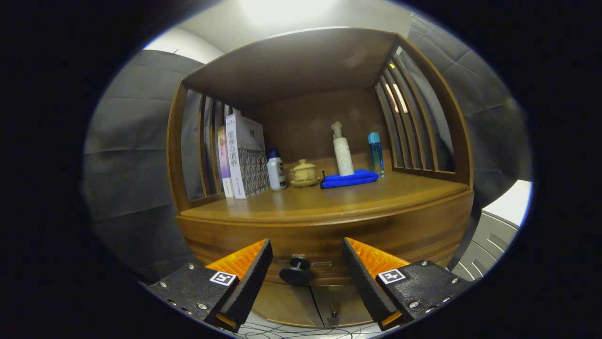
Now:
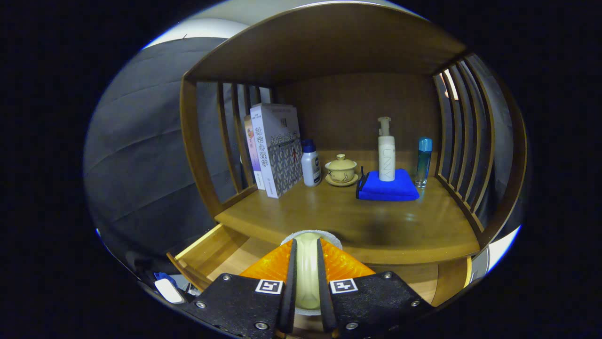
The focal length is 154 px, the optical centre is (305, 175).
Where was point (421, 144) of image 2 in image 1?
[370, 138]
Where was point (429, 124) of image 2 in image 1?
[375, 124]
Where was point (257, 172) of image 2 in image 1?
[225, 179]
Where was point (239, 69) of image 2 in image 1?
[221, 84]
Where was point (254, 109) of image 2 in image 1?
[229, 117]
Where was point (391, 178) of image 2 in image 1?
[350, 173]
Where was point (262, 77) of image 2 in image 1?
[236, 98]
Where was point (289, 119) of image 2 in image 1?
[256, 132]
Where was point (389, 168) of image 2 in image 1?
[347, 165]
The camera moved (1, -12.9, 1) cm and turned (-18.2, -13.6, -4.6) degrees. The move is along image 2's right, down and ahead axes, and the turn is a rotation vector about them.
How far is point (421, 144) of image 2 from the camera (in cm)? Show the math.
In image 1: (370, 138)
Lens distortion: too large to triangulate
Depth by eye ≈ 28.3 cm
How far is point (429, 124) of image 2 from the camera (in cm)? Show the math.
In image 1: (375, 124)
Lens distortion: too large to triangulate
Depth by eye ≈ 32.0 cm
